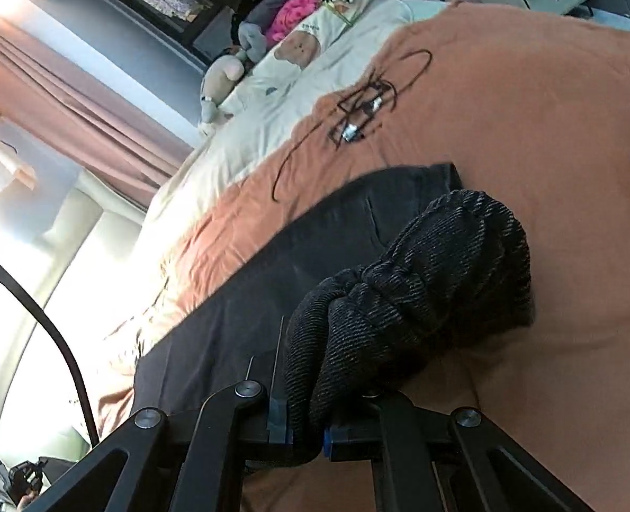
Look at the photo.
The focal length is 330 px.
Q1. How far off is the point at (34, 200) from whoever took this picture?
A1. about 1.28 metres

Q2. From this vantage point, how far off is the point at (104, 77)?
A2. about 1.25 metres

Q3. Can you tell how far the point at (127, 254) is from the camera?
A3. about 1.53 metres

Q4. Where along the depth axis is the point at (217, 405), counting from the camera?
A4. about 0.08 metres

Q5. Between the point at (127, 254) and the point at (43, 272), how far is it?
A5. about 0.47 metres

